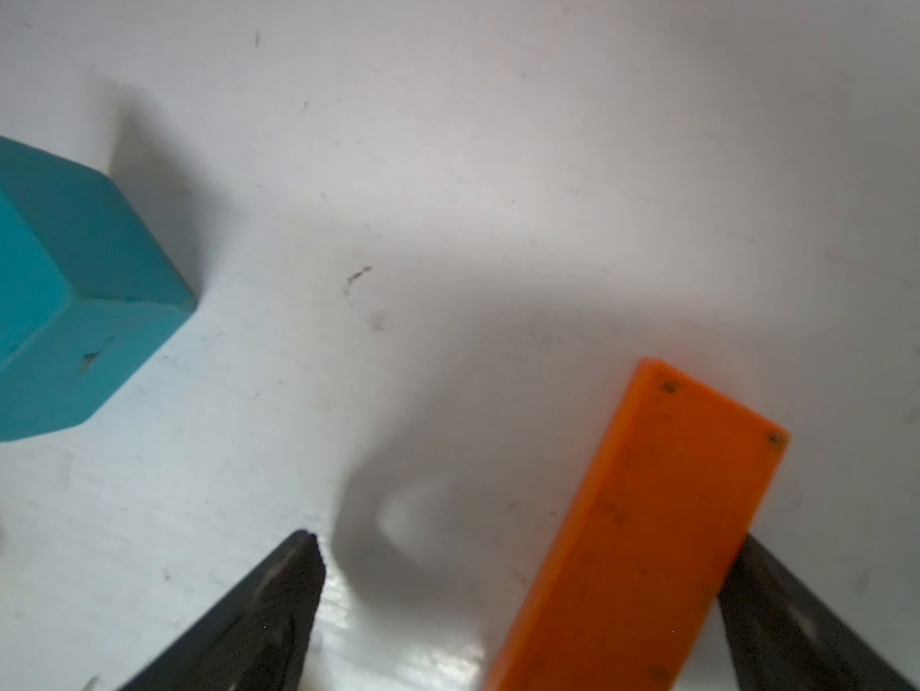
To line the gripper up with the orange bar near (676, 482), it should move 3.1 cm right and 2.0 cm up.
